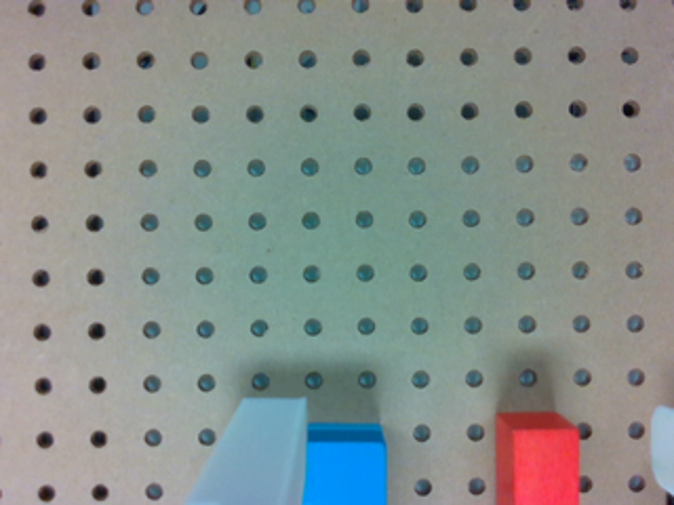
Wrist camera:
> I'd like the distance from the camera to the surface at <502, 245>. Round it.
Roughly 30 cm from the viewpoint.
> Estimate depth: the surface at <576, 228>. Round it.
That's 30 cm.
> How far from the camera would you say the surface at <253, 150> is? Round it.
30 cm.
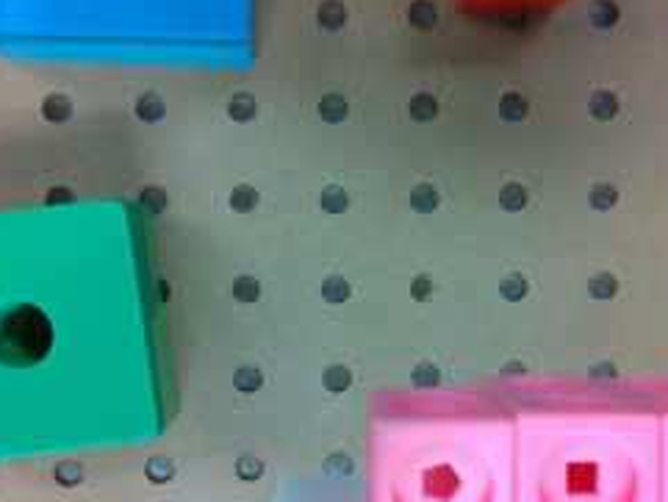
> I'd like the distance from the camera to the surface at <666, 98>. Round it.
Roughly 24 cm from the viewpoint.
> Estimate depth: the surface at <264, 395>. Round it.
That's 23 cm.
> How far from the camera would you say the surface at <342, 320> is? Round it.
23 cm.
